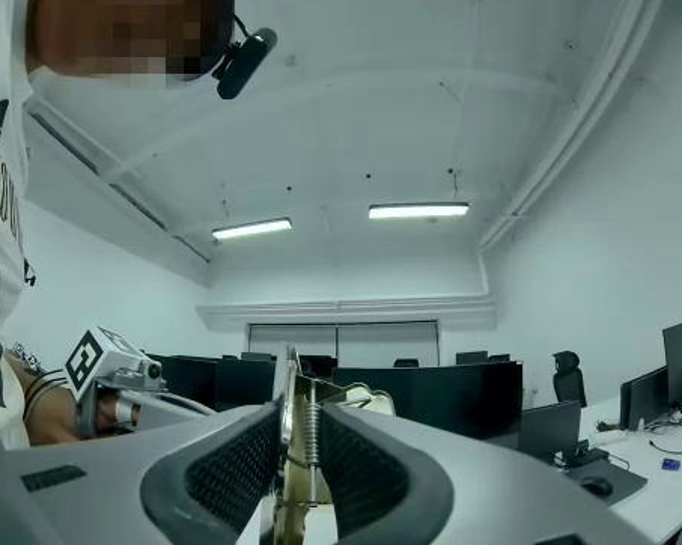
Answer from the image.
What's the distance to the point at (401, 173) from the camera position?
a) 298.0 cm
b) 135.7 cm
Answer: a
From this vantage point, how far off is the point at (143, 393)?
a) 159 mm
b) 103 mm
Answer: a
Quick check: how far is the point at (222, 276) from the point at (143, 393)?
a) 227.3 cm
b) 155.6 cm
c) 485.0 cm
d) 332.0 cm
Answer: c
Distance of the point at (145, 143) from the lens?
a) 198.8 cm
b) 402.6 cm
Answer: a
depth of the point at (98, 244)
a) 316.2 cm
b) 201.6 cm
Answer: b
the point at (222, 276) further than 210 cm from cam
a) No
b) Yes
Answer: b
